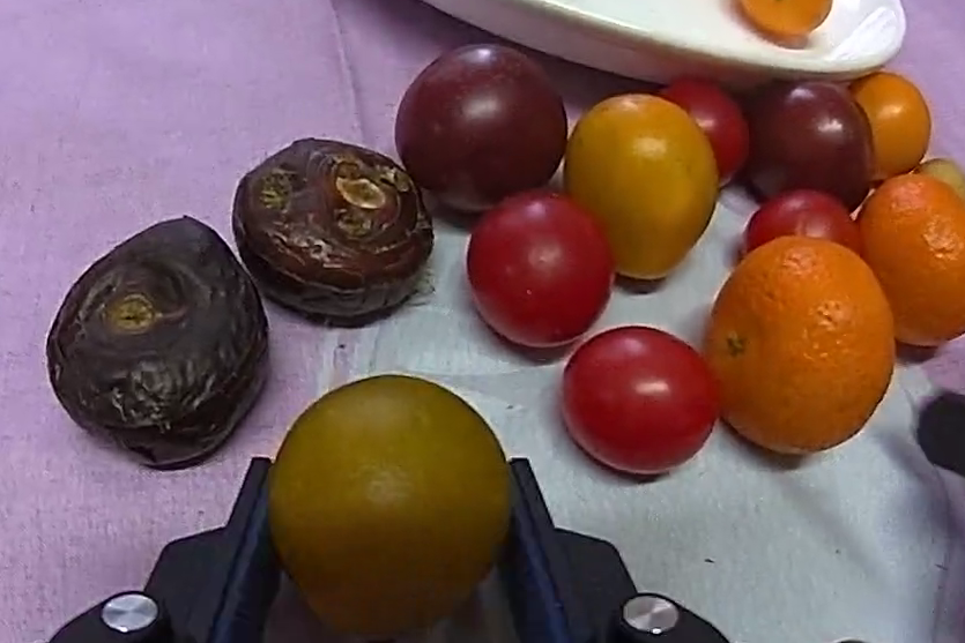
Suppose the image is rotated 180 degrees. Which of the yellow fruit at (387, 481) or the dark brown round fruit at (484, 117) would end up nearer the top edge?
the yellow fruit
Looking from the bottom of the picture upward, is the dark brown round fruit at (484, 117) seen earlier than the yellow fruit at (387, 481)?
no
